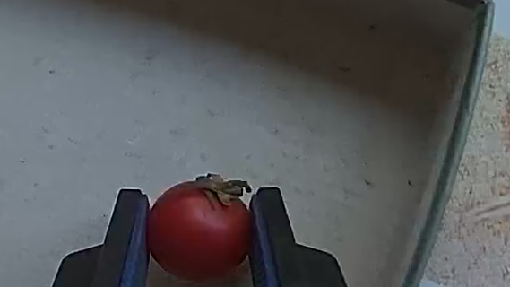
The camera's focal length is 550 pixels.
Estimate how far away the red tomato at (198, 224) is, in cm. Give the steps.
Actual span ≈ 2.2 cm
Endpoints: (198, 178), (198, 280)
Span in pixels = 280 - 178 = 102 px
Depth = focal length · actual span / span in pixels = 550 · 2.2 / 102 = 11.9 cm
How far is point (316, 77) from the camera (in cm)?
13.1
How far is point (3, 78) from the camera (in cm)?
15.6
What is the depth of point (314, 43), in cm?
13.3
